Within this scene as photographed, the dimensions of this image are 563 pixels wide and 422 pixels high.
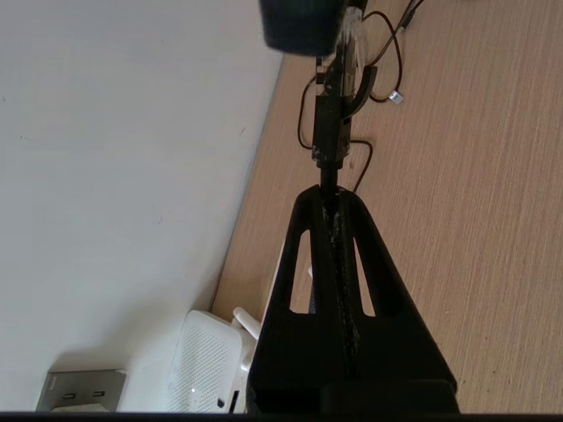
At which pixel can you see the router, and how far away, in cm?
(206, 363), 46.4 cm

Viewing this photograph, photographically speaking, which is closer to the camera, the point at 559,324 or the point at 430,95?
the point at 559,324

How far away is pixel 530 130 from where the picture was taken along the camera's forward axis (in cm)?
33.2

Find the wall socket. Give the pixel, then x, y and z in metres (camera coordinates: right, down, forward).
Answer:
[80, 387], at (-0.221, 0.195, 0.423)

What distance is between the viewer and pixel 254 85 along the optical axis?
56.5 cm

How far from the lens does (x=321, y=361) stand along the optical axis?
2.89 inches

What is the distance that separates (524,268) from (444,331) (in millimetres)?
85

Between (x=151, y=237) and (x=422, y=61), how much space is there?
0.379 metres

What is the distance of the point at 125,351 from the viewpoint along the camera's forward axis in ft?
1.517

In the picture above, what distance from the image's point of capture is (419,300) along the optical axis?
1.160ft

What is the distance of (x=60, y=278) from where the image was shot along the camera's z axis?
1.343ft

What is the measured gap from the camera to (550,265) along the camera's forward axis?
29.3 centimetres

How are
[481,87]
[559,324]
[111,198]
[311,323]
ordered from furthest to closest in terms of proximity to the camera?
[111,198], [481,87], [559,324], [311,323]

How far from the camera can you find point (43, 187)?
0.393 metres

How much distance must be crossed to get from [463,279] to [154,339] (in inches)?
14.65

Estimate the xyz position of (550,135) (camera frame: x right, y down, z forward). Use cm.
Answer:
(23.2, -6.6, 32.1)

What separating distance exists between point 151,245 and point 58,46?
23.4cm

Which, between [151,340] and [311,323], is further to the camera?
[151,340]

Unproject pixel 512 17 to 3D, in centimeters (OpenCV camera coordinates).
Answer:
(23.0, -19.2, 37.1)
